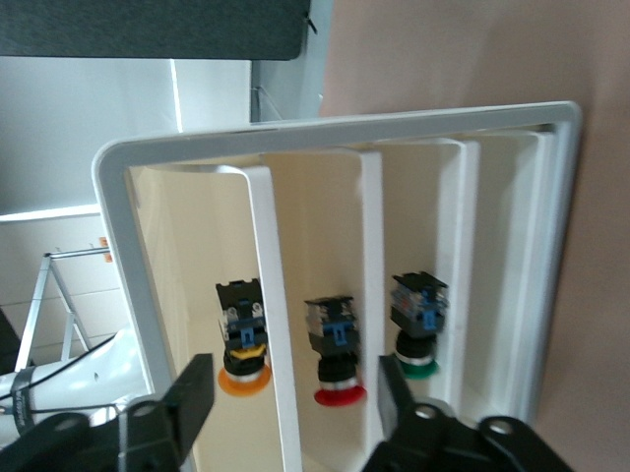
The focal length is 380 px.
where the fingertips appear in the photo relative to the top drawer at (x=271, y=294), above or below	Below.
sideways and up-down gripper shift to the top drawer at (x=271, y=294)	Left: 1.5 cm, up: 2.9 cm.
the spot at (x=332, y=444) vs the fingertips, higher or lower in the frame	Lower.
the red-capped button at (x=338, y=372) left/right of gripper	Right.
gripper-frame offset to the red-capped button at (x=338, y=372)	Right: 2.5 cm, down: 4.4 cm, forward: 11.0 cm.
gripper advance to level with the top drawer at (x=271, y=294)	4.4 cm.
